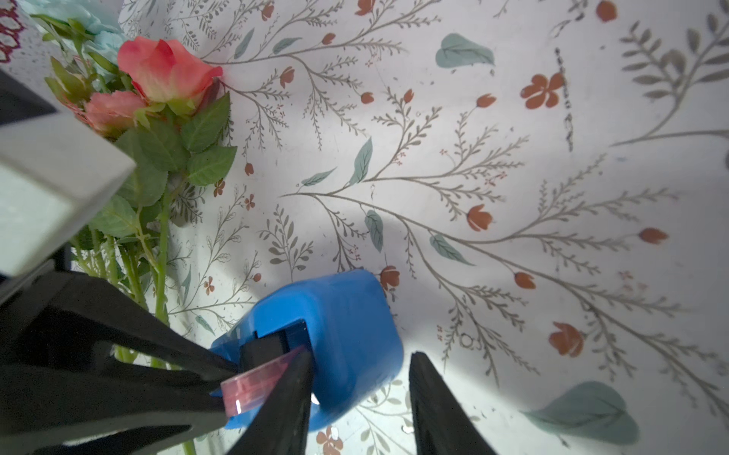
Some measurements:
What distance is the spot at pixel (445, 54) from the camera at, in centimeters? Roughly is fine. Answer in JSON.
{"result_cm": 14}

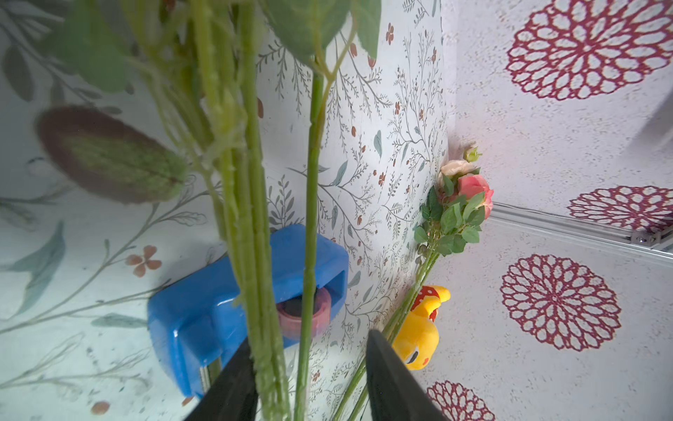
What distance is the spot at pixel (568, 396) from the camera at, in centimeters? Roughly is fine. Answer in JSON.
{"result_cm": 50}

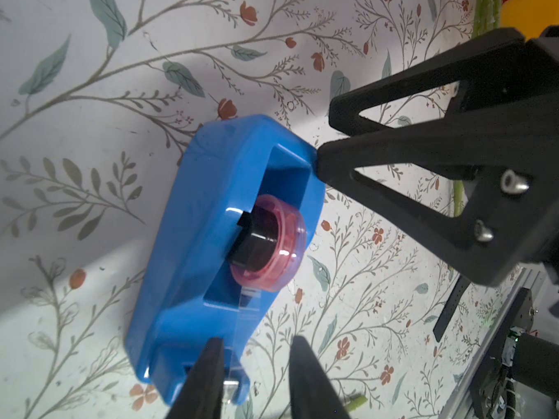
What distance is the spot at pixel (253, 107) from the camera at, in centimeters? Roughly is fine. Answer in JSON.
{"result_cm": 15}

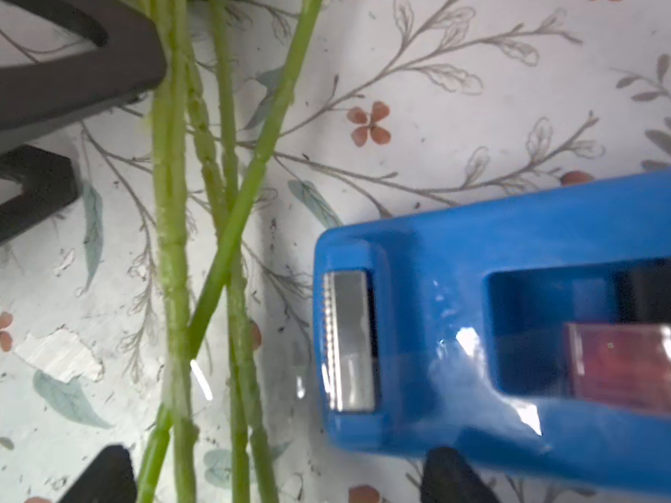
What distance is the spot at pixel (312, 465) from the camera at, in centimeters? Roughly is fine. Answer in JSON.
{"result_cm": 14}

